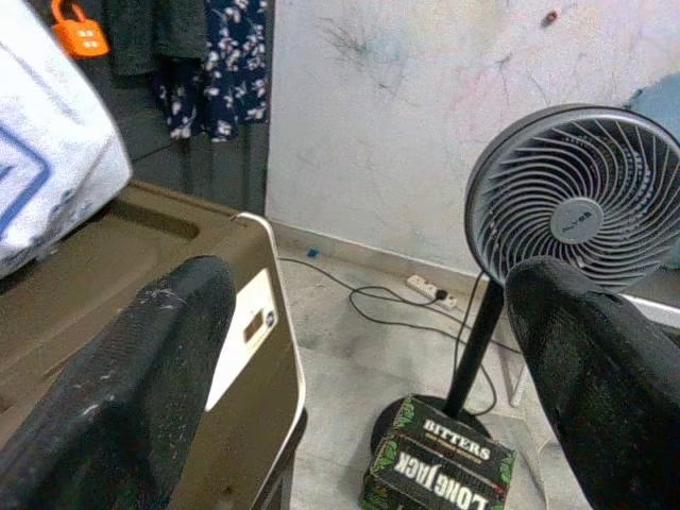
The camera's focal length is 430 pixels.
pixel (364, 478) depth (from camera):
806 millimetres
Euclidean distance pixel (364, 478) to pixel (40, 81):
784 millimetres
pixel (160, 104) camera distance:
865 millimetres
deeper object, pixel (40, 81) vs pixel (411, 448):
pixel (411, 448)
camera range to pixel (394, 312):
1320 millimetres
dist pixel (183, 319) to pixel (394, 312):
1274 millimetres
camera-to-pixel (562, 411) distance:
79 millimetres
